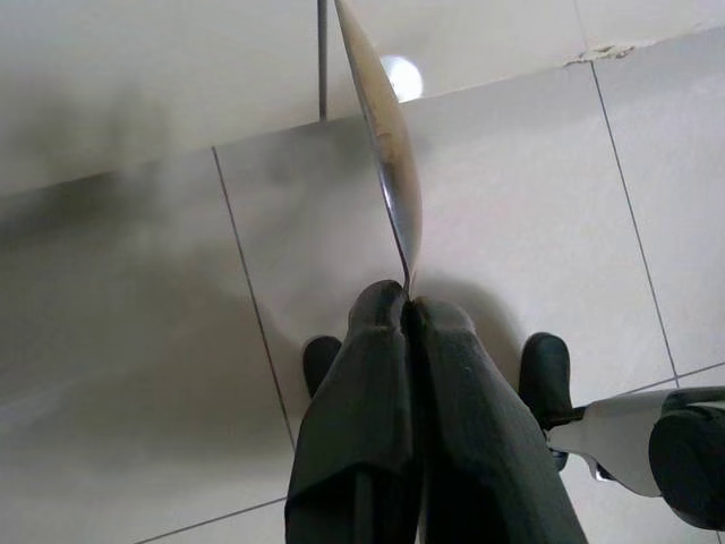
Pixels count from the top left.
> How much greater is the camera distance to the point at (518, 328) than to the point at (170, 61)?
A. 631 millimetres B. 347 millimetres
B.
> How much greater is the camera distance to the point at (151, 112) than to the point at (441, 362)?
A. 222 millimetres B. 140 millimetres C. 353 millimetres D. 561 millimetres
C.
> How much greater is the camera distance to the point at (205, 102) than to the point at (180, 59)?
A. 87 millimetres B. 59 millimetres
A.
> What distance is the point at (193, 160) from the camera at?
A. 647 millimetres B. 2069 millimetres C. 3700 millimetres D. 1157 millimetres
A.
